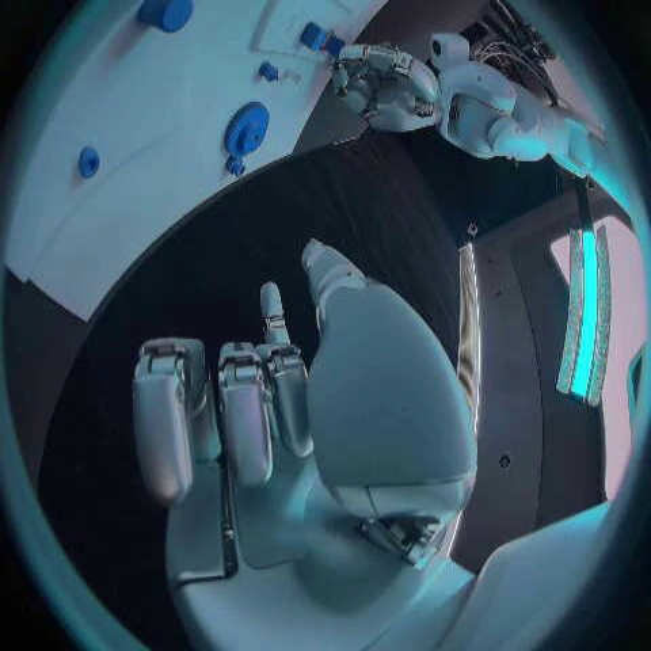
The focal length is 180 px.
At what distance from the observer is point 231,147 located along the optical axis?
150mm

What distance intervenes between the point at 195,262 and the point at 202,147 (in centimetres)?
12.0

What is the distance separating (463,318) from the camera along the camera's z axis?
191.5 cm

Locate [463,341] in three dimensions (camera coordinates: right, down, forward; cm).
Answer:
(170.1, 16.3, 181.6)

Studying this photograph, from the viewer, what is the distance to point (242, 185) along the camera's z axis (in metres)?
0.25

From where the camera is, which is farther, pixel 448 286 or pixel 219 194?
pixel 448 286

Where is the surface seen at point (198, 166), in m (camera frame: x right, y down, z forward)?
(-0.127, -0.131, 0.138)

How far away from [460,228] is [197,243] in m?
3.13

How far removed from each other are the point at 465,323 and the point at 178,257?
258.4 cm

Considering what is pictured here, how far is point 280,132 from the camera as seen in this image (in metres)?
0.21

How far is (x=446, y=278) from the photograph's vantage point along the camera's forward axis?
1.71 meters

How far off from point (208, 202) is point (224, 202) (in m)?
0.03

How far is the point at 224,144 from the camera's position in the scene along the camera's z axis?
14.6 cm

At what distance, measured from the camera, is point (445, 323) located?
1.57m

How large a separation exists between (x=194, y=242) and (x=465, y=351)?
7.971 ft

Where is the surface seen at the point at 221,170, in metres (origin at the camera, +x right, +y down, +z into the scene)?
(-0.121, -0.151, 0.175)

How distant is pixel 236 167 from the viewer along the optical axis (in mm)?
179

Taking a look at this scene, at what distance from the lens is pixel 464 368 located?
1687 millimetres

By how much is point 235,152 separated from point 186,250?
11.6 cm
